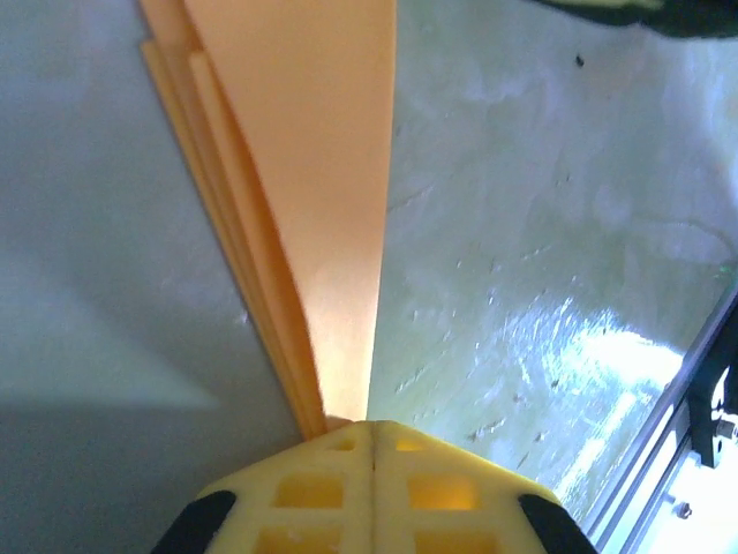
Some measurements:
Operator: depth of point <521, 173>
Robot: 0.113 meters.
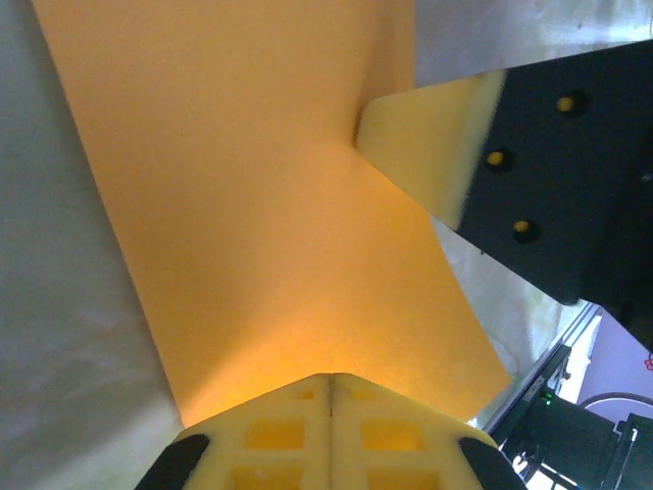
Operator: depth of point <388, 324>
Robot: 0.158 meters.
